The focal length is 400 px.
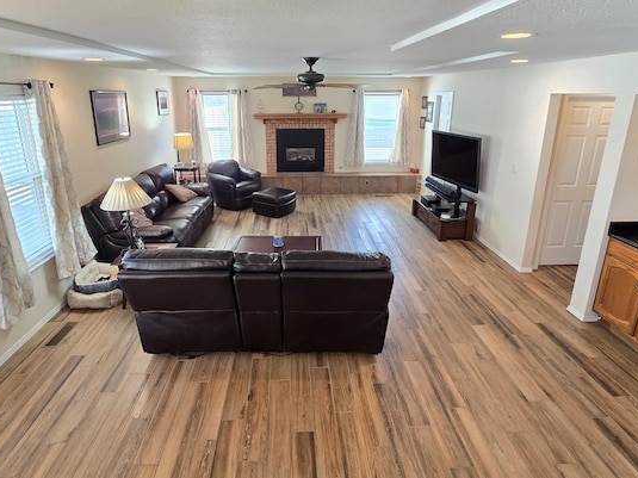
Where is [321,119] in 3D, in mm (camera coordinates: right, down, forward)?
(50, -2582, 8739)

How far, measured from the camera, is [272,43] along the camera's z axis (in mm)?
2644

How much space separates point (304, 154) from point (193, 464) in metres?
7.33

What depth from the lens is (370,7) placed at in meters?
1.62

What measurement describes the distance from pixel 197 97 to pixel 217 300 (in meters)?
6.60

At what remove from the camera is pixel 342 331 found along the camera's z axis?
329 centimetres

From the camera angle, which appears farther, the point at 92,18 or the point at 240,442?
the point at 240,442

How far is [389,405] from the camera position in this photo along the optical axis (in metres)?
2.90

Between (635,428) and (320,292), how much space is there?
2.27m

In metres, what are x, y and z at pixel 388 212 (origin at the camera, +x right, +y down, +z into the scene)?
(1.31, -0.50, 7.66)

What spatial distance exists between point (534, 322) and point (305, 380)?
2.39 meters

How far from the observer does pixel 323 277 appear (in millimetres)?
3014

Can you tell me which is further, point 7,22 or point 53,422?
point 53,422

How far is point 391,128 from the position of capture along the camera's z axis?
9036mm

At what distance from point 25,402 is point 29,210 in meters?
1.71

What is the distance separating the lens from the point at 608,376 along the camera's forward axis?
127 inches

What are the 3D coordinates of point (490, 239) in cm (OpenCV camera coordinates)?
(247, 0, 588)

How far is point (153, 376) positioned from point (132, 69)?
447 cm

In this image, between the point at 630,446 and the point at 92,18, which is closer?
the point at 92,18

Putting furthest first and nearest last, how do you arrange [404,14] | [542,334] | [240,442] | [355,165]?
1. [355,165]
2. [542,334]
3. [240,442]
4. [404,14]

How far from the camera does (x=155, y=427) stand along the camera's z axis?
267cm

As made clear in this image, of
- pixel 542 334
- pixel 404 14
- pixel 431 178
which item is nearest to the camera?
pixel 404 14

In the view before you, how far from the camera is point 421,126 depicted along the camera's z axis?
8.86 m
